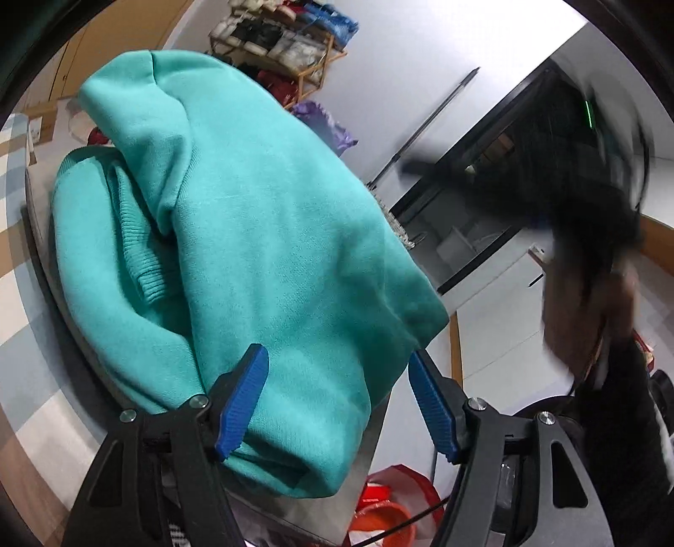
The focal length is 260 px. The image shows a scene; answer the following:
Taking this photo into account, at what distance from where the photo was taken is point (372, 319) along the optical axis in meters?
0.140

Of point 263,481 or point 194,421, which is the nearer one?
point 194,421

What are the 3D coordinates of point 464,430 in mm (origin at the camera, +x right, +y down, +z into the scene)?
(40, 45, 66)

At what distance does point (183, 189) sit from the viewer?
0.308 ft

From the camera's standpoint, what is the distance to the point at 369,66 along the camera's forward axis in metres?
0.976

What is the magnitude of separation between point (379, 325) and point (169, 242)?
11.9 cm

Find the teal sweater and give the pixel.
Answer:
(253,261)

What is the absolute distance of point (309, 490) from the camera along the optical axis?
3.86 inches

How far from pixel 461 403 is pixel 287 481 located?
0.088 meters

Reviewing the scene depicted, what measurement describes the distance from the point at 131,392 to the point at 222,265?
0.232ft

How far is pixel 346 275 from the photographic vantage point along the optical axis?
0.137 m

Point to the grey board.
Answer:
(46, 236)

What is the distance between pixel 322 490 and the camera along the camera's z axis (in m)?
0.098

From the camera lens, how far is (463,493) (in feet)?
0.132

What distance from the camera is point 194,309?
0.095 m

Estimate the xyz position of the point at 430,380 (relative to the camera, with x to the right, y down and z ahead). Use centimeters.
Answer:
(3.6, 3.5, 9.1)

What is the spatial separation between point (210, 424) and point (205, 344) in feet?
0.136

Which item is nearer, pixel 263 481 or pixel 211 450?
pixel 211 450

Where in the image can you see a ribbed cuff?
(143, 269)

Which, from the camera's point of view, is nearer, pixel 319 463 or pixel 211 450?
pixel 211 450
